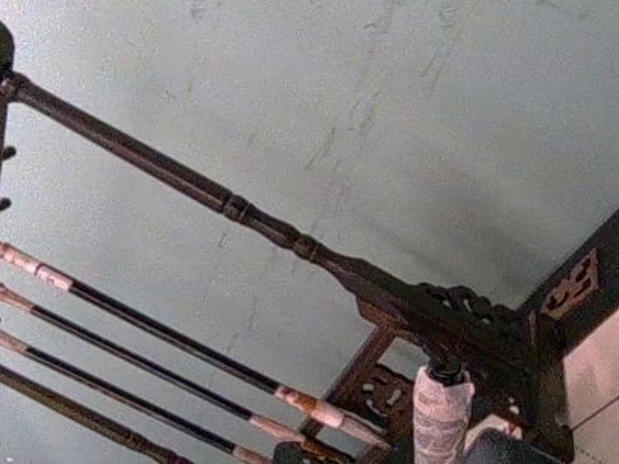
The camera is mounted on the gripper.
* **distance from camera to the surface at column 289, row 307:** 50 cm.
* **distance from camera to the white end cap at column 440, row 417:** 15 cm.
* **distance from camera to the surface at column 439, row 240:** 42 cm.
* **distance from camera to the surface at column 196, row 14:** 37 cm.
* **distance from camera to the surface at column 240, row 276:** 50 cm.
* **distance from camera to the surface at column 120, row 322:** 57 cm.
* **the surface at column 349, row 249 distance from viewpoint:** 45 cm.
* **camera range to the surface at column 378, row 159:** 40 cm.
